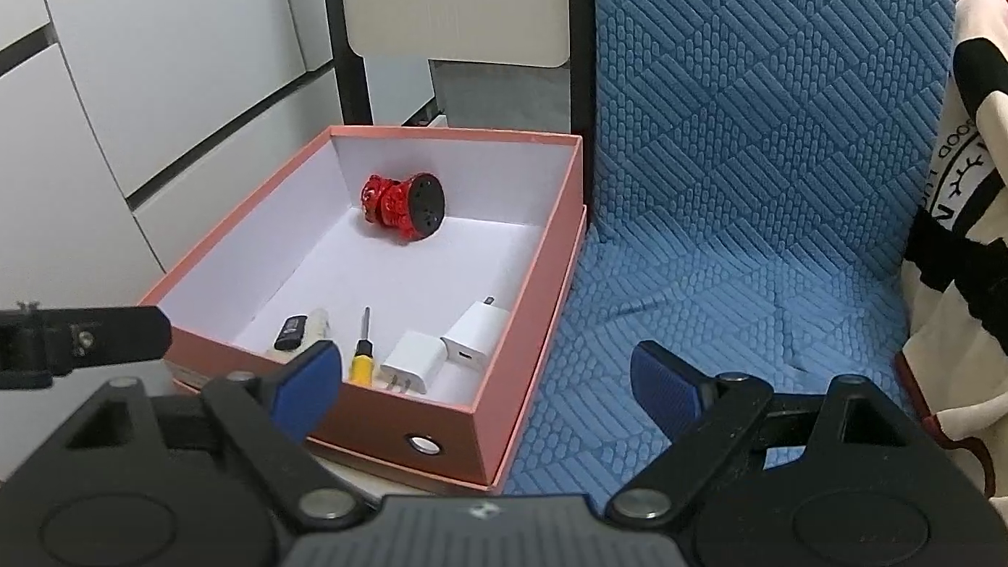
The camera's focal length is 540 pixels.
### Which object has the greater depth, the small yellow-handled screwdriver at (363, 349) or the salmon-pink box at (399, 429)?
the small yellow-handled screwdriver

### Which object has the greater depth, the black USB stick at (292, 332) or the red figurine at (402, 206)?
the red figurine

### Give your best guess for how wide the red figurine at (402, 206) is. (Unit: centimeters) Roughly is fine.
7 centimeters

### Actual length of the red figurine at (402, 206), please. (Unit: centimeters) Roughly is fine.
10 centimeters

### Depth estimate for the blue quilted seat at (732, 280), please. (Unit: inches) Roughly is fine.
20 inches

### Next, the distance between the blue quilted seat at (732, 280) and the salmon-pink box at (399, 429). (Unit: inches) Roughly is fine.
14 inches

